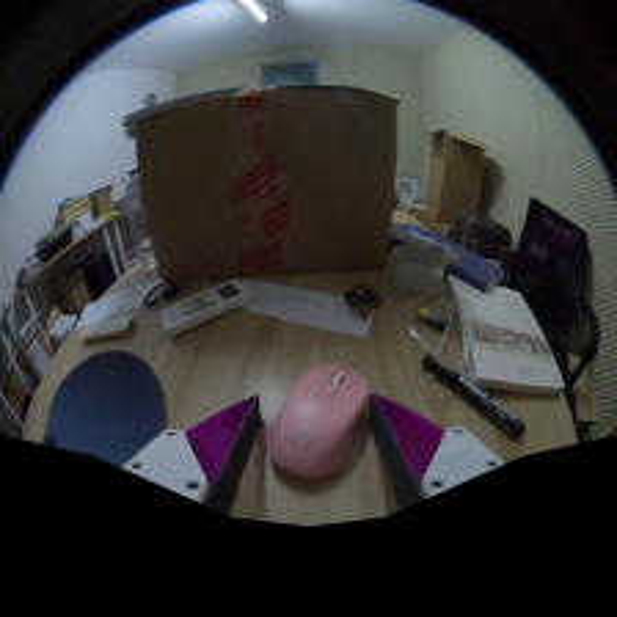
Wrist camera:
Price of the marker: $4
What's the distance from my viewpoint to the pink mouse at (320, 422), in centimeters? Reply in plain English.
It's about 14 cm away.

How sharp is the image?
Slightly blurry, low resolution

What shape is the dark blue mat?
Round or oval

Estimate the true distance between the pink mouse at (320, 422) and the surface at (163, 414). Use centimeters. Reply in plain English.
Straight line: 15 cm.

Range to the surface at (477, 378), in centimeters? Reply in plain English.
Maybe 19 cm.

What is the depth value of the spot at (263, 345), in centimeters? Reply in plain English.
Its depth is about 27 cm.

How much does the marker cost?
The marker costs $4.

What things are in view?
A computer mouse, a cardboard box, a white remote control, a black marker, a dark mat, papers and a monitor are in view.

